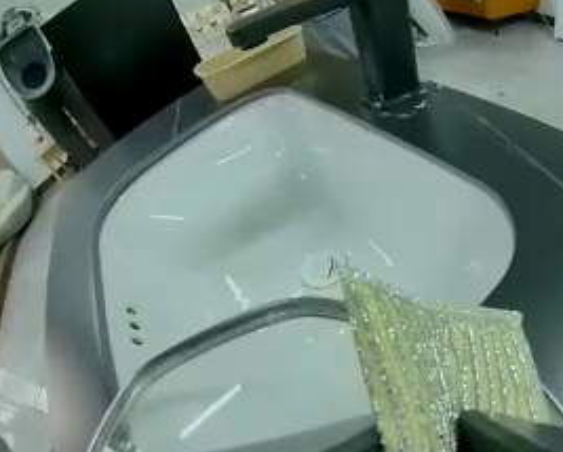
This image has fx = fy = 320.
Measured from the camera, the cloth at column 426, row 425 is 8 cm away.
Of point column 241, row 138 and point column 182, row 288, the one farther from the camera is point column 241, row 138.
Between point column 456, row 74 and point column 178, row 34, the more distant from the lens is point column 456, row 74.
